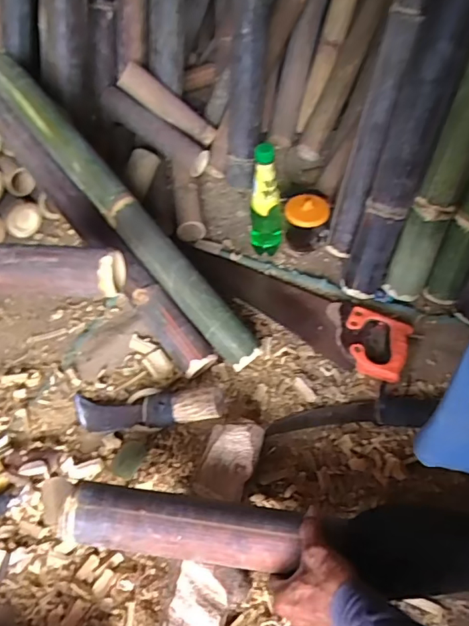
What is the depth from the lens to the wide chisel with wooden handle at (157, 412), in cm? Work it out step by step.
Edge pixels: (76, 414), (223, 404)
Real size across the view ≈ 21.9 cm
Size in the image = √((223 − 76)² + (414 − 404)²) = 147 px
Focal length ≈ 490 px
Distance from the camera = focal length × real size ÷ size in the image = 490 × 21.9 ÷ 147 = 73.0 cm
